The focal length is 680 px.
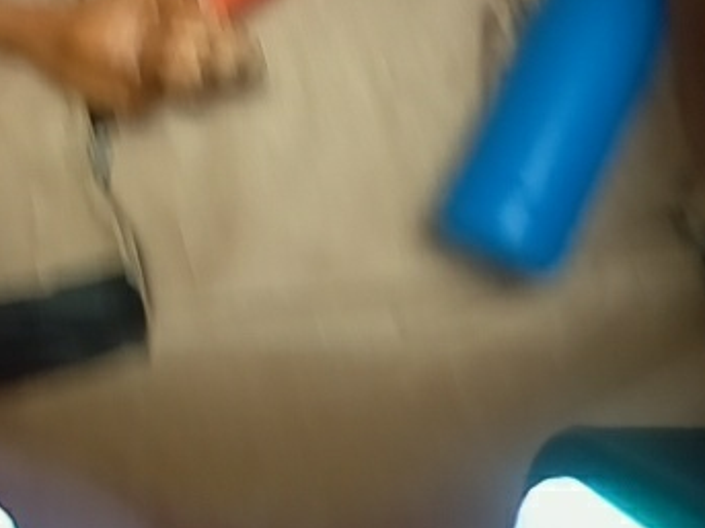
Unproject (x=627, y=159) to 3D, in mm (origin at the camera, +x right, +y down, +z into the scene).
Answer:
(72, -27, 186)

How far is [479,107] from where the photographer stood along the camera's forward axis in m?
0.19

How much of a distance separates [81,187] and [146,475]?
0.08 meters

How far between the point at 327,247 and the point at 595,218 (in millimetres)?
70

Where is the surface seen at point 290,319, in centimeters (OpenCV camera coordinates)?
(-1.6, 1.5, 18.4)

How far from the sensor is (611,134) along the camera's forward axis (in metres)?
0.17

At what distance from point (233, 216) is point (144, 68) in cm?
4.6

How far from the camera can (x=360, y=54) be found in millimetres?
182

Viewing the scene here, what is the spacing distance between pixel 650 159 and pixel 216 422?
134mm

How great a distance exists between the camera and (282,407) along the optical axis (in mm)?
185

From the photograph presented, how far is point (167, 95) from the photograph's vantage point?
17.1cm

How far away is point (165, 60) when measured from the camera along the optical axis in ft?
0.51

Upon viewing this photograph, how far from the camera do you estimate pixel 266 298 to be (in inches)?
7.18

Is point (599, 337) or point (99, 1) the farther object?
point (599, 337)

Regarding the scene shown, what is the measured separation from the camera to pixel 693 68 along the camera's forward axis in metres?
0.18

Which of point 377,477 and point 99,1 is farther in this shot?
point 377,477

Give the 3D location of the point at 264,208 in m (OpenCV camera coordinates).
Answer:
(-0.023, -0.015, 0.181)

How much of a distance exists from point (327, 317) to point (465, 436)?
5.0 centimetres

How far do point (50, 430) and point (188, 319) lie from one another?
0.05 metres

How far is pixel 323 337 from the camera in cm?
18.6
